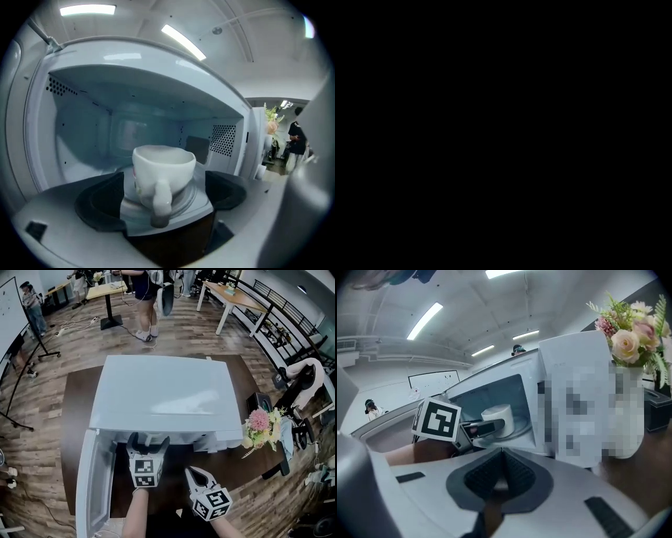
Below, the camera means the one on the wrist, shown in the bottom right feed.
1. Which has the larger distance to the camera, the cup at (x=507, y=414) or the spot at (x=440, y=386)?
It's the spot at (x=440, y=386).
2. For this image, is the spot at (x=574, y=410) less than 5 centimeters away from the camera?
no
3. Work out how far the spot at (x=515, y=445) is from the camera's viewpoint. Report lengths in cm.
The camera is 23.8 centimeters from the spot at (x=515, y=445).
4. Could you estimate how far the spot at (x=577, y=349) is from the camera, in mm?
Roughly 81 millimeters from the viewpoint.
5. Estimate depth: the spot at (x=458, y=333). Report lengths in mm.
Looks like 3097 millimeters.
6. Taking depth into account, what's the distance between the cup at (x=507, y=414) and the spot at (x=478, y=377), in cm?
Best guess: 13.3 centimeters.
